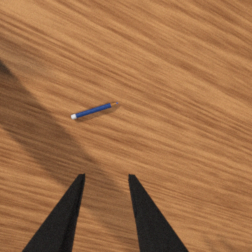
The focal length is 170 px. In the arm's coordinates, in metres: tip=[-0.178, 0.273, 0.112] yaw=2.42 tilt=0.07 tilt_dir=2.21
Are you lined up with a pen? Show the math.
Pen: at (92, 110)
Spot straight below the gripper: (100, 103)
Offset right in the picture ~ -0.013 m
Offset up in the picture ~ -0.011 m
Picture right, in the arm's axes = (cos(yaw), sin(yaw)) = (cos(2.42), sin(2.42)) = (-0.751, 0.661)
Picture up, in the arm's axes = (-sin(yaw), cos(yaw)) = (-0.661, -0.751)
Move = offset right * picture right + offset up * picture up = -0.013 * (-0.751, 0.661) + (-0.011) * (-0.661, -0.751) = (0.017, 0.000) m
Goal = tip + move = (-0.178, 0.273) + (0.017, 0.000) = (-0.161, 0.273) m
Distance to move = sqrt(0.017**2 + 0.000**2) = 0.017 m
Lined up (within 0.02 m)? 0.017 < 0.02, so yes
